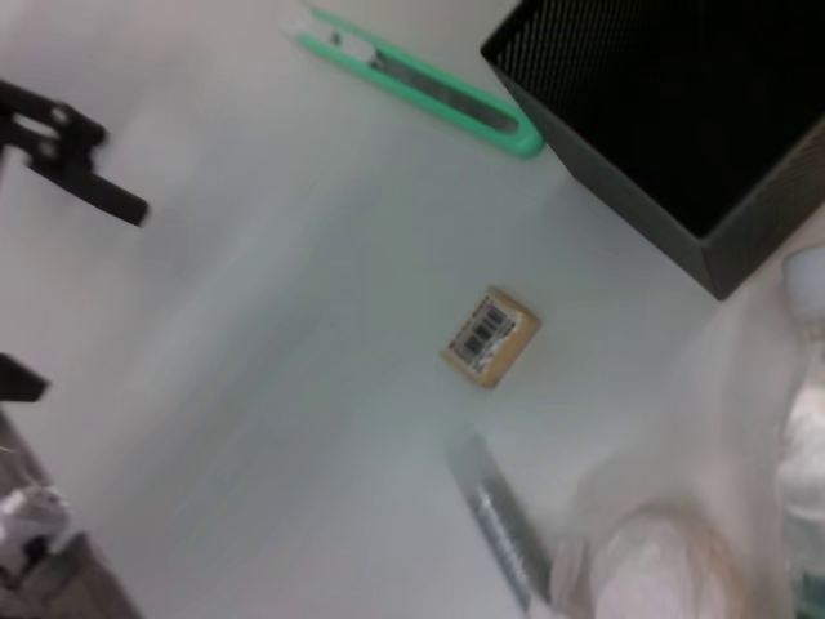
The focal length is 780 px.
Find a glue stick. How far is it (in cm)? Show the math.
Location: (503, 529)
Endpoints: (482, 534), (522, 513)
Size in pixels = √((522 − 482)² + (534 − 513)²) = 45 px
Actual size ≈ 1.6 cm
Depth = focal length × actual size ÷ size in pixels = 780 × 1.6 ÷ 45 = 27.7 cm
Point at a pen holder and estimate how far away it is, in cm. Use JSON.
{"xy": [670, 105], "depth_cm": 27.2}
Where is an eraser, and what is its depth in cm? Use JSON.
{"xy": [490, 338], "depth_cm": 28.0}
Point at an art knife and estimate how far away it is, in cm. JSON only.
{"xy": [419, 84], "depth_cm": 31.6}
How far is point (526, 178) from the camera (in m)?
0.296
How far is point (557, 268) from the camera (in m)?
0.286
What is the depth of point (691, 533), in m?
0.255
